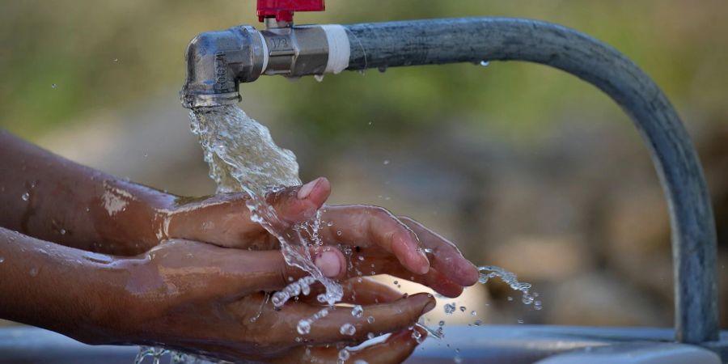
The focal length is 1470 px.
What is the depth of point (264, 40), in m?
0.858
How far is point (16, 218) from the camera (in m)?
1.038
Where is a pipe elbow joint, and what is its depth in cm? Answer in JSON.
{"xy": [222, 65], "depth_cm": 84.2}
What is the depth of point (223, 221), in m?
0.878
